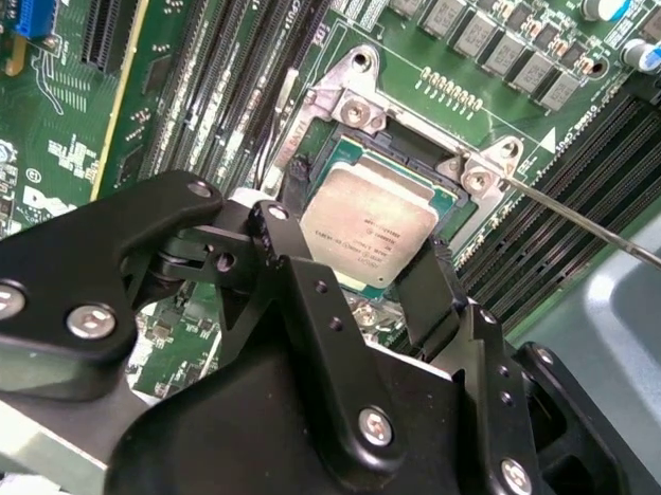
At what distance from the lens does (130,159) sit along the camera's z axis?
0.125 meters

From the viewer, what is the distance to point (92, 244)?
74 mm

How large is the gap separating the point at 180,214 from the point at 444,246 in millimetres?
91

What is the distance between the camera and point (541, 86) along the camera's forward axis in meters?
0.120

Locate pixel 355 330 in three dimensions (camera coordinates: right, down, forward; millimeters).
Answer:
(5, 16, 79)

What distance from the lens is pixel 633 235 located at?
155 mm

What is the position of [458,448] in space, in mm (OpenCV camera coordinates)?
(23, 37, 76)

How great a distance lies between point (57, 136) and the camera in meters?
0.138

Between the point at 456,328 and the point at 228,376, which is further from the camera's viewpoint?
the point at 456,328

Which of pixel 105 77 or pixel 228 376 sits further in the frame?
pixel 105 77

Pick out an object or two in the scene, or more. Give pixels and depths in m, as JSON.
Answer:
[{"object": "cpu", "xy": [367, 230], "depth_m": 0.145}, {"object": "thin locking lever", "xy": [586, 220], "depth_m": 0.146}]

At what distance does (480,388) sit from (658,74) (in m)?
0.103

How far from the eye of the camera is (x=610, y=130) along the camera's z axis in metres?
0.129

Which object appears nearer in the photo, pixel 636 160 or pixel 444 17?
pixel 444 17

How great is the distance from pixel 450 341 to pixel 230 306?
6.0 centimetres

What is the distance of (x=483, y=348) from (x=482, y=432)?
0.027m

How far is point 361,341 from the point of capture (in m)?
0.077

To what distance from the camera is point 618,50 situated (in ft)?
0.391
